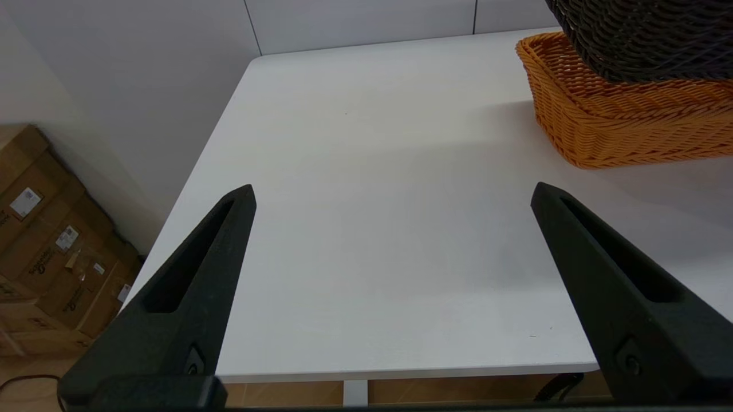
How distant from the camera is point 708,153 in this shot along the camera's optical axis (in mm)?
395

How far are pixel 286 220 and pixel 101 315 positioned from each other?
967mm

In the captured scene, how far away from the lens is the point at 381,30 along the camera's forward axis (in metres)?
0.658

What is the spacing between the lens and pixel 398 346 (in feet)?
0.952

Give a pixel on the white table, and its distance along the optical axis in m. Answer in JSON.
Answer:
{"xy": [366, 200], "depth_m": 0.402}

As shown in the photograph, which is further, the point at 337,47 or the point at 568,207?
the point at 337,47

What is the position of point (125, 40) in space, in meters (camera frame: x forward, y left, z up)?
(0.657, 0.444, 0.306)

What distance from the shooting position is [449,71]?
22.91 inches

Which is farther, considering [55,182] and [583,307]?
[55,182]

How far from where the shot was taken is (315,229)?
38.0cm

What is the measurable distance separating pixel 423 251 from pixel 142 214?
0.991m

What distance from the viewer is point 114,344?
66 millimetres

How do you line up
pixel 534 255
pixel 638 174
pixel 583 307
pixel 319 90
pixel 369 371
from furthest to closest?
pixel 319 90 → pixel 638 174 → pixel 534 255 → pixel 369 371 → pixel 583 307

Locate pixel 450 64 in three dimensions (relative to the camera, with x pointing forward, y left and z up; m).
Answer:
(0.596, -0.127, 0.237)

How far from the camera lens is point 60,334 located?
3.130 feet

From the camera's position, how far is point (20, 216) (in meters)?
0.810

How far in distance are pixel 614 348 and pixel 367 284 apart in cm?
25.8

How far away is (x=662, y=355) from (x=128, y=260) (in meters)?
1.346
